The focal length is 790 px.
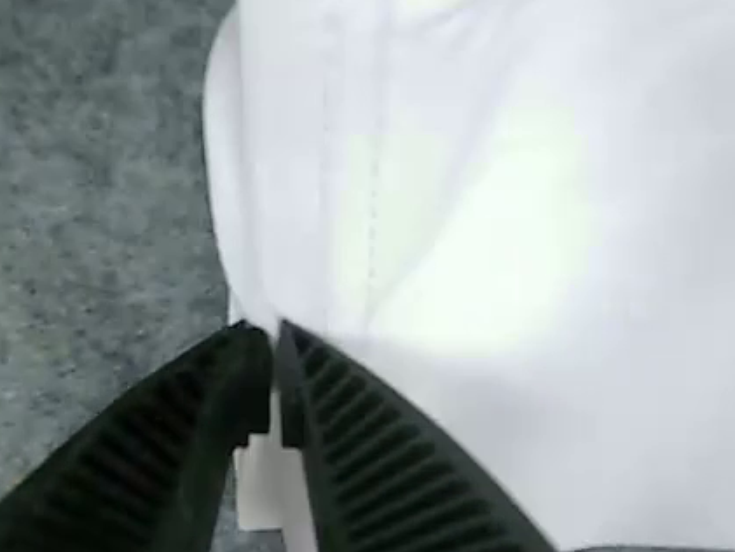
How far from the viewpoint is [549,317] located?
0.414ft

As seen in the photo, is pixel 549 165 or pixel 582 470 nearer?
pixel 549 165

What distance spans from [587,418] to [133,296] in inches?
3.00

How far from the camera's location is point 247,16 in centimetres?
10.2

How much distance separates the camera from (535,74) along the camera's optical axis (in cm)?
11.0

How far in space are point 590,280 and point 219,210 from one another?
5.7 cm

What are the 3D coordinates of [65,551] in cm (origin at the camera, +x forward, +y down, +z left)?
(8.4, 3.0, 3.3)

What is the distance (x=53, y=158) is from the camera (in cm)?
10.8

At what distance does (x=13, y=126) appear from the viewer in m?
0.105

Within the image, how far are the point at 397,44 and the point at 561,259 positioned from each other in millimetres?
41

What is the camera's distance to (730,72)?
113 millimetres

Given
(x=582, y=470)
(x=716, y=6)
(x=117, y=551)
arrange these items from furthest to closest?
(x=582, y=470)
(x=716, y=6)
(x=117, y=551)

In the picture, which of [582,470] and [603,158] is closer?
[603,158]

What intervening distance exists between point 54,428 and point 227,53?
0.069 meters

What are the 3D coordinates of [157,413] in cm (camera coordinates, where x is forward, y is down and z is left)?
(10.6, 1.9, 2.9)

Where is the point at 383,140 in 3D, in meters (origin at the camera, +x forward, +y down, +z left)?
(0.112, -0.019, -0.002)

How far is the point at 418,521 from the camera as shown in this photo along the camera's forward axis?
9.1cm

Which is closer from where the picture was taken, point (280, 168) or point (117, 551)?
point (117, 551)

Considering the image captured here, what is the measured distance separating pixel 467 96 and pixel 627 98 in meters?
0.022

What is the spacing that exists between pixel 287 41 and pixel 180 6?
15 millimetres

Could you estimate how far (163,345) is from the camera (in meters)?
0.123

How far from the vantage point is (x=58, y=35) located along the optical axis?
0.101 m

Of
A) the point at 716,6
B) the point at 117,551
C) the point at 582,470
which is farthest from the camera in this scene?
the point at 582,470
